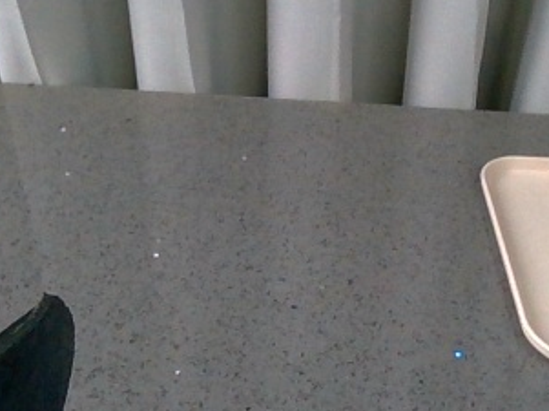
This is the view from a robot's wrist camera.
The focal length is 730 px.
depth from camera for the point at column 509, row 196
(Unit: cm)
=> Approximately 55.5 cm.
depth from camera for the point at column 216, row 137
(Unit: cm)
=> Approximately 63.4 cm.
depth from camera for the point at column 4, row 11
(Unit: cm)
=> Approximately 65.9 cm.
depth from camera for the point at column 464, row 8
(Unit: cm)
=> Approximately 61.7 cm.
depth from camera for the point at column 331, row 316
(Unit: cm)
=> Approximately 44.5 cm.
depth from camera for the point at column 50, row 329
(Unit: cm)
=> Approximately 9.4 cm.
